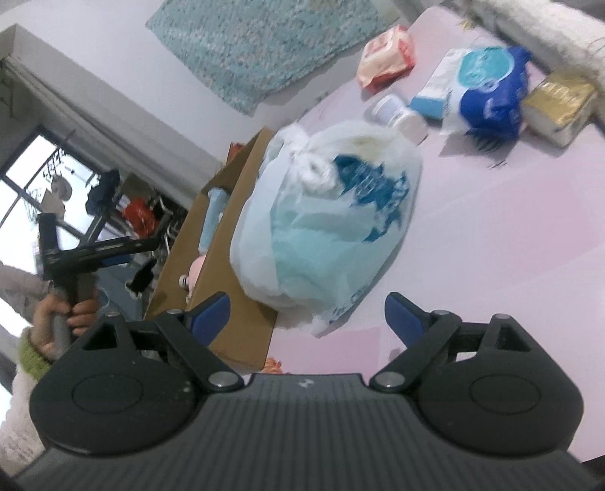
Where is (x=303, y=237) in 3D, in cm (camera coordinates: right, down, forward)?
(-0.3, 0.5, 24.1)

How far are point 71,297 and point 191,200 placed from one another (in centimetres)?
157.2

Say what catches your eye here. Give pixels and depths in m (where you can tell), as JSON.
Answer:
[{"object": "white bottle", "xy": [397, 113], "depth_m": 0.308}, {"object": "pink mat", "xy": [510, 227], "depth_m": 0.187}, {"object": "pink packet", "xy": [385, 52], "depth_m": 0.438}, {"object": "gold pack", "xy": [560, 102]}, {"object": "blue-white tissue pack", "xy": [480, 86], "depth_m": 0.211}, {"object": "knotted white plastic bag", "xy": [329, 219], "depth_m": 0.235}]

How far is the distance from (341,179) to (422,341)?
0.196m

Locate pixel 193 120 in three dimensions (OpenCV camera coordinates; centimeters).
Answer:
(-70.4, -69.0, 156.7)

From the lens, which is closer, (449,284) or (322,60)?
(449,284)

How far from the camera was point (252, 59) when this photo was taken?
156.6 centimetres

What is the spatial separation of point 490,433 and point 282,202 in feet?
0.771

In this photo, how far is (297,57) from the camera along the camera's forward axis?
1538mm

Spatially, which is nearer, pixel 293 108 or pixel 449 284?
pixel 449 284

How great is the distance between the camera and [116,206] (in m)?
2.215

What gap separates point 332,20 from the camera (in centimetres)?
133.1

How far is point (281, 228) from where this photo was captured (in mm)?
246

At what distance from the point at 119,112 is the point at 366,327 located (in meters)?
1.751

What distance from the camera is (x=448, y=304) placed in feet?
0.665

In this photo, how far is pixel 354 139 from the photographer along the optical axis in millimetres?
279

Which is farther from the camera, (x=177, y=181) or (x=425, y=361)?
(x=177, y=181)

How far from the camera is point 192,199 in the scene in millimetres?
1720
